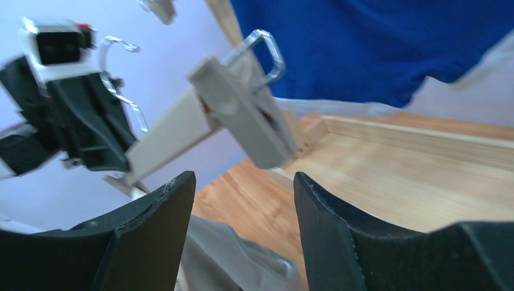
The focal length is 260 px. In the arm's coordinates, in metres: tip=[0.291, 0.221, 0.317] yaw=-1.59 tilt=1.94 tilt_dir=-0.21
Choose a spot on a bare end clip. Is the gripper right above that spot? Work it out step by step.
Bare end clip: pixel (242, 115)
Going straight down, the gripper lands at: (244, 178)
Offset right in the picture ≈ 0.019 m
Offset up in the picture ≈ -0.011 m, ignoring height (the point only appears above the landing spot because of the viewpoint)
Picture right, in the arm's axes = (cos(yaw), sin(yaw)) = (cos(-1.59), sin(-1.59)) = (-0.019, -1.000)
Picture up, in the arm's axes = (-sin(yaw), cos(yaw)) = (1.000, -0.019)
Move = offset right · picture right + offset up · picture up = 0.019 · (-0.019, -1.000) + (-0.011) · (1.000, -0.019) = (-0.011, -0.019) m
Target = tip + move = (0.291, 0.221) + (-0.011, -0.019) = (0.280, 0.202) m
Distance to move = √((-0.011)² + (-0.019)²) = 0.022 m
Lined up (within 0.02 m)? 0.022 ≥ 0.02, so no
